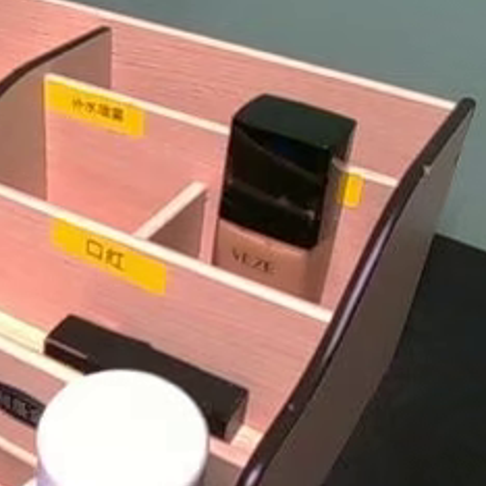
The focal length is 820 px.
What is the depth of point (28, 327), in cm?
34.2
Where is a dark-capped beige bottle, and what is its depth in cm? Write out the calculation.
Pixel: (283, 192)
Edges: (224, 183), (338, 206)
Size in pixels = sqrt((338 - 224)**2 + (206 - 183)**2) = 116 px
Real size ~ 4.0 cm
Depth = focal length * real size / size in pixels = 820 * 4.0 / 116 = 28.3 cm
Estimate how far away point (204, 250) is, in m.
0.345
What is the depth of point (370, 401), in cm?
37.8
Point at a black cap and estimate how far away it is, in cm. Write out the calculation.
Pixel: (287, 142)
Edges: (259, 231), (301, 104)
Size in pixels = sqrt((301 - 259)**2 + (231 - 104)**2) = 134 px
Real size ~ 4.5 cm
Depth = focal length * real size / size in pixels = 820 * 4.5 / 134 = 27.5 cm
